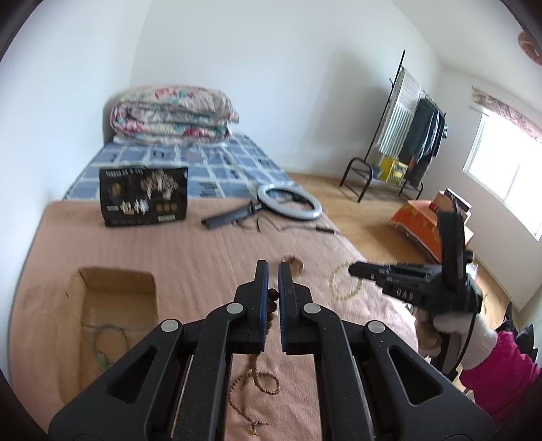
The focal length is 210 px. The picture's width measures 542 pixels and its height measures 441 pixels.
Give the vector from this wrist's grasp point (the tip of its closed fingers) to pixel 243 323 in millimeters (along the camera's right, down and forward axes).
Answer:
(-11, 7, -59)

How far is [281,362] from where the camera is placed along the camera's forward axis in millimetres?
297

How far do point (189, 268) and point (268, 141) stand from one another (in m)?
1.578

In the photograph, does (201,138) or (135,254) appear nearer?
(135,254)

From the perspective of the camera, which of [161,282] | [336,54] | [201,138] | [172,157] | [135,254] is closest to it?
[161,282]

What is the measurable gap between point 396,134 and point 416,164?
58.0 cm

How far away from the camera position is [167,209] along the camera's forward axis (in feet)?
1.594

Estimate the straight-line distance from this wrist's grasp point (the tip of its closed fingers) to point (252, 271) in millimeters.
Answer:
352

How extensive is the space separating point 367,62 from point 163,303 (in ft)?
8.075

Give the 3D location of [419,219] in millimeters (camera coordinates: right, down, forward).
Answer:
(1236, 47, 1430)

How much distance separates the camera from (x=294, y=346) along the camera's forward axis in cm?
6.5

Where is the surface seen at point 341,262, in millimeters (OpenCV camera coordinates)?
(204, 141, 579)

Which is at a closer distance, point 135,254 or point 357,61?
point 135,254

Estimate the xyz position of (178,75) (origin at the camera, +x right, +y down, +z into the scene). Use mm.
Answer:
(-671, -999, 1151)

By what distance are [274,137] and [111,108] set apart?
1356 millimetres

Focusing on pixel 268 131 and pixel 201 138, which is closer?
pixel 201 138

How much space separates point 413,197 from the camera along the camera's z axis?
8.967 ft

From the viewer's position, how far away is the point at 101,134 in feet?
2.501

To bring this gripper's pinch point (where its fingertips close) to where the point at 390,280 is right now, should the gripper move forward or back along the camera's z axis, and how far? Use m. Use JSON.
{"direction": "forward", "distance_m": 0.059}

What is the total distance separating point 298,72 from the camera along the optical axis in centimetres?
148.1

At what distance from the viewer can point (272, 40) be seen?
1231 millimetres

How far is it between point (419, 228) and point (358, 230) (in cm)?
58.5

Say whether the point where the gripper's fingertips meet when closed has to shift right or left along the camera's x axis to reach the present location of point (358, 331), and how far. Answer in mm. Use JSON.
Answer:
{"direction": "right", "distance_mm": 33}

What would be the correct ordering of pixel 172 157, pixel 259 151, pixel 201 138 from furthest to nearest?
pixel 259 151 → pixel 201 138 → pixel 172 157

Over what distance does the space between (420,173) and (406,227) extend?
1086 millimetres

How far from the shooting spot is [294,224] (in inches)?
26.87

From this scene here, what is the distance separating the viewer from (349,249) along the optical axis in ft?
2.124
